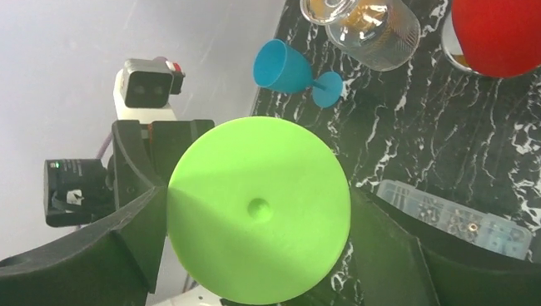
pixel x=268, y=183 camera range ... 137 mm
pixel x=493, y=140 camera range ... 495 mm
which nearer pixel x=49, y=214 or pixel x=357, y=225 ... Pixel x=357, y=225
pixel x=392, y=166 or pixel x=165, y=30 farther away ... Pixel x=165, y=30
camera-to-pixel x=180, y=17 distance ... 784 mm
